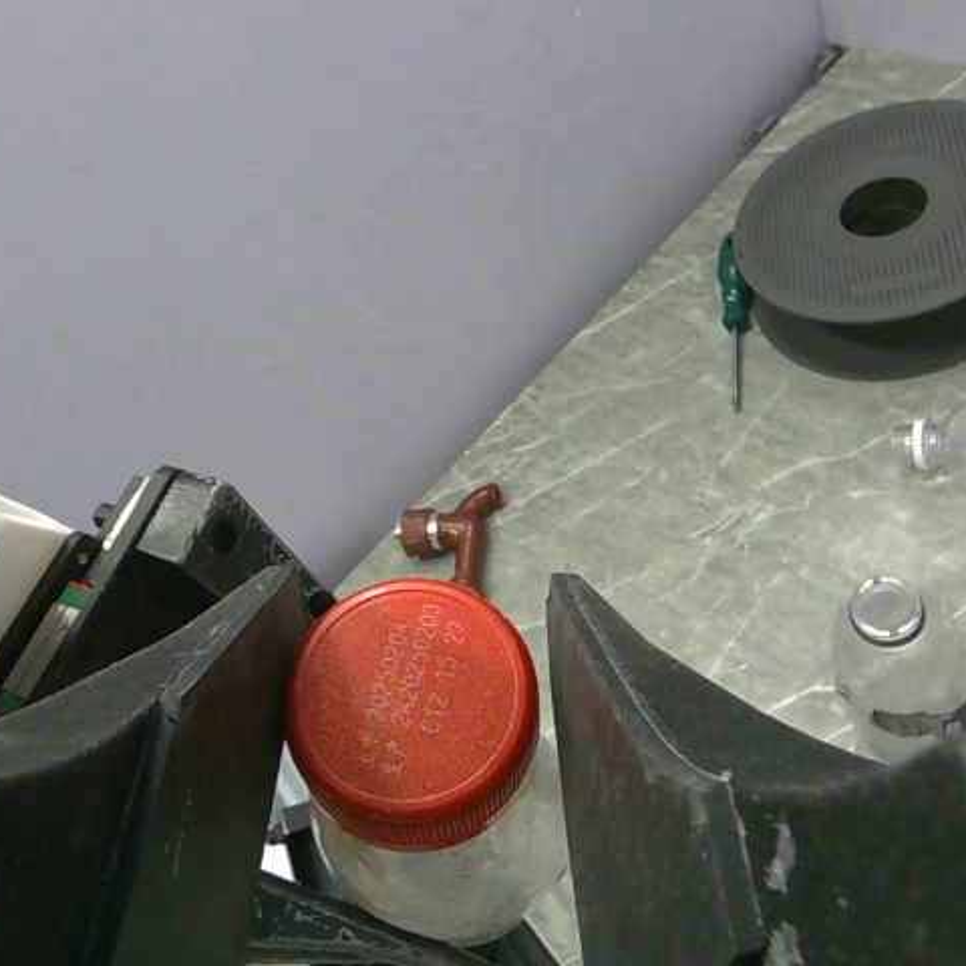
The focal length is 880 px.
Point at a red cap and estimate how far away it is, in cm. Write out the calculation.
Location: (411, 725)
Edges: (413, 578), (413, 850)
Span in pixels = 850 - 578 = 272 px
Real span: about 4.0 cm
Depth = focal length * real span / span in pixels = 880 * 4.0 / 272 = 12.9 cm
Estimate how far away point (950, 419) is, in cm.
54.0
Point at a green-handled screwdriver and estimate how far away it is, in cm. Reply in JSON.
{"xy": [737, 296], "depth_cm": 66.7}
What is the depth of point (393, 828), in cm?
12.3
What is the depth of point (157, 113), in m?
0.514
